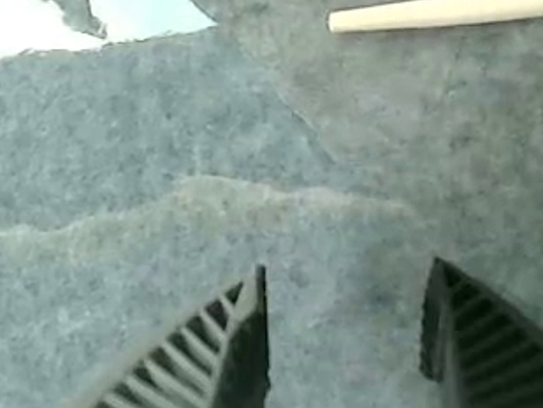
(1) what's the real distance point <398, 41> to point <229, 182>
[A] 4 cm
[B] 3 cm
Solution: [A]
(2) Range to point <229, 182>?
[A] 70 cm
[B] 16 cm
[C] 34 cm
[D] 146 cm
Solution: [B]
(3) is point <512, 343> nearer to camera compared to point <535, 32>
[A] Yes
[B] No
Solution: [A]
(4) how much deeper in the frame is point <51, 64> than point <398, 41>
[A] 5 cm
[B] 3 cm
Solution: [B]
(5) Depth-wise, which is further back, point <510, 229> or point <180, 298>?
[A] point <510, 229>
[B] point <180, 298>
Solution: [B]
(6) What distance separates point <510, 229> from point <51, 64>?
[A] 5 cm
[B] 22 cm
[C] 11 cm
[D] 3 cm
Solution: [C]
